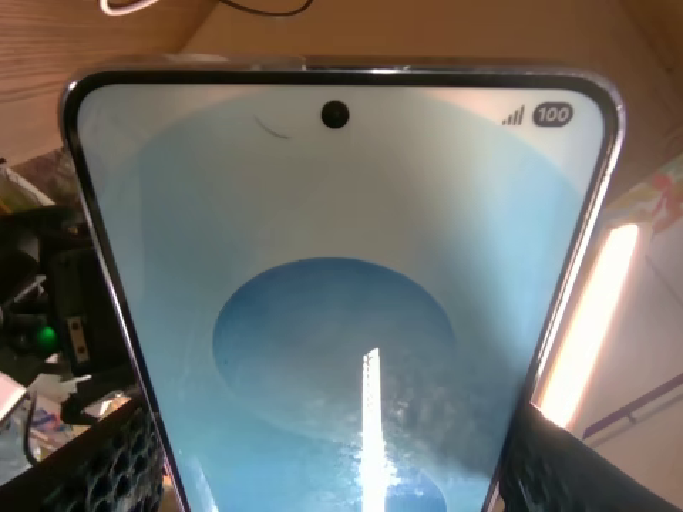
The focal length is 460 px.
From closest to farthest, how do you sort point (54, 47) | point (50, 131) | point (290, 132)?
point (290, 132)
point (54, 47)
point (50, 131)

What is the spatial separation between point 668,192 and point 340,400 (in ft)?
8.517

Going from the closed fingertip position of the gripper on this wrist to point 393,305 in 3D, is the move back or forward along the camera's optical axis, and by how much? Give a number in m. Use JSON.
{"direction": "back", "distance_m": 0.021}

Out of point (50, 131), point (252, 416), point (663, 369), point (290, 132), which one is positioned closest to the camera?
point (290, 132)

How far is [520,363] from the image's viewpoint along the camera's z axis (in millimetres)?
79

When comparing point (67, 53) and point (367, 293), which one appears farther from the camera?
point (67, 53)

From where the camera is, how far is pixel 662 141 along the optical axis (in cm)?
78.5

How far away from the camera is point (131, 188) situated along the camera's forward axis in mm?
65

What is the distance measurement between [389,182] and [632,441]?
2.367 metres

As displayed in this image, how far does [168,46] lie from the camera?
0.739 meters

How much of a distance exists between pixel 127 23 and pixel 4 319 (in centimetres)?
37.5

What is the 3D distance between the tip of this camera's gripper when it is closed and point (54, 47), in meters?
0.531

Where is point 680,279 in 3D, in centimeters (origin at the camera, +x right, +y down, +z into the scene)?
(149.8, 10.4, 204.1)

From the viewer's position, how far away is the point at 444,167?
0.063 m

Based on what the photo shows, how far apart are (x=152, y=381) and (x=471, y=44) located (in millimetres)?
798

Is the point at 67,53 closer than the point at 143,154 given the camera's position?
No

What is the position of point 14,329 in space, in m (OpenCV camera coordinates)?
(-0.308, 0.069, 0.425)

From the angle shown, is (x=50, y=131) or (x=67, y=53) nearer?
(x=67, y=53)

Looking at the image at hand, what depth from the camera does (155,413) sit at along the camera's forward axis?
86 millimetres

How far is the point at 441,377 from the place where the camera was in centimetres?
8.0

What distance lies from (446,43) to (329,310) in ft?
2.570

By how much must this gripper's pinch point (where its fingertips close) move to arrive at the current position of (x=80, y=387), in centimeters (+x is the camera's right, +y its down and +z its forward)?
(-19.4, 6.5, 24.7)

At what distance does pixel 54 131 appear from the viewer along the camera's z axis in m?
0.639

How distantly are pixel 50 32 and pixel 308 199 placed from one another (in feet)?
1.676

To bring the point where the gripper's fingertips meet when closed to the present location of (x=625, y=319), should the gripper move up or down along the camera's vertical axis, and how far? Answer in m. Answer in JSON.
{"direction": "down", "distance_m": 0.255}

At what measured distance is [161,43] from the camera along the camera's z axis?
2.310 ft

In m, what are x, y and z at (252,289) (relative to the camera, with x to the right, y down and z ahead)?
(-0.014, 0.005, 0.072)
